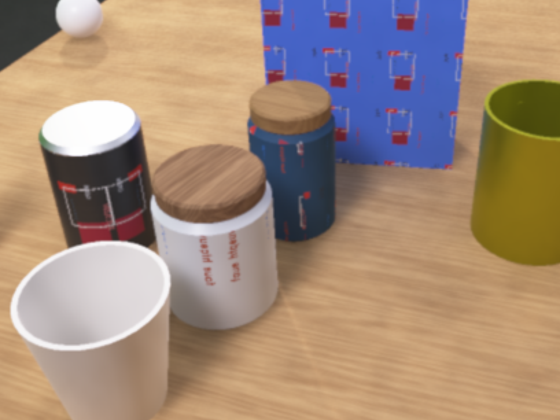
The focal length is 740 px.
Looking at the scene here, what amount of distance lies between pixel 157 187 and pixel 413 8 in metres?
0.26

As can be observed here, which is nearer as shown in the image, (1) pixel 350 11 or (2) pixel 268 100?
(2) pixel 268 100

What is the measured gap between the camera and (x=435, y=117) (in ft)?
2.10

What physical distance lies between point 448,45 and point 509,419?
0.30 metres

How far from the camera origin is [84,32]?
3.024 ft

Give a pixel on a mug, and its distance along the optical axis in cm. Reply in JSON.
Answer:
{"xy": [538, 173], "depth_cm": 51.3}

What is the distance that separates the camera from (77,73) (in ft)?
2.83

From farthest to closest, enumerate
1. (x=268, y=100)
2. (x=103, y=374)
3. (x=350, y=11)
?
1. (x=350, y=11)
2. (x=268, y=100)
3. (x=103, y=374)

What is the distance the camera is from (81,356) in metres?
0.40

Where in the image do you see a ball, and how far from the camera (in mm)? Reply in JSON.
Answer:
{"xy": [78, 14], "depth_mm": 905}

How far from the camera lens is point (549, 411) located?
1.503 feet

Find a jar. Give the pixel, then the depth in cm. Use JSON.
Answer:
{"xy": [295, 155], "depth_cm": 54.2}

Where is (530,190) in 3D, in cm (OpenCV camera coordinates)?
(17.9, -1.4, 52.3)

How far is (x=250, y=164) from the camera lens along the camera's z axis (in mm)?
494

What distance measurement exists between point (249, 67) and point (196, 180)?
0.40 m

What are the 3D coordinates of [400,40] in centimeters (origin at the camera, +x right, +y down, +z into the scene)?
(10.0, -14.1, 60.1)

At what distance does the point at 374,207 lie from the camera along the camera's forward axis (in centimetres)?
63.0

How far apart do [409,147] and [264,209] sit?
225mm

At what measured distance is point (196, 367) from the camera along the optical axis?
1.645ft

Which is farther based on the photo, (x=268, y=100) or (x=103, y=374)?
(x=268, y=100)
